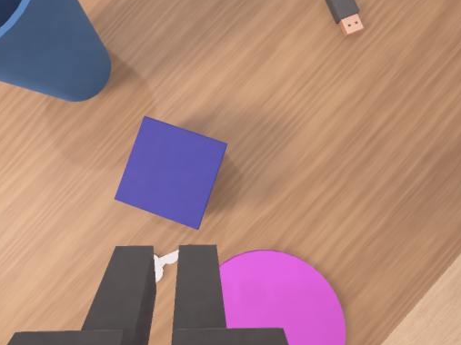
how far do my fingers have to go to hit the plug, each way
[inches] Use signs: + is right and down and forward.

4.6, -4.1, 5.6

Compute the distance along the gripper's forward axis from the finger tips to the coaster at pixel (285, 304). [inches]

2.7

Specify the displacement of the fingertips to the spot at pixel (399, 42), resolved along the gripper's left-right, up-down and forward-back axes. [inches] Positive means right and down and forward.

6.3, -3.2, 5.5

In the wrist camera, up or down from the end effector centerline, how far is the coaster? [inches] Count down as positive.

3.6

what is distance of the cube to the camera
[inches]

6.2

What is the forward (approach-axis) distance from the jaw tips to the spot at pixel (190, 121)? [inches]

5.0

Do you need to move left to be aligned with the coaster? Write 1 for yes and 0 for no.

0

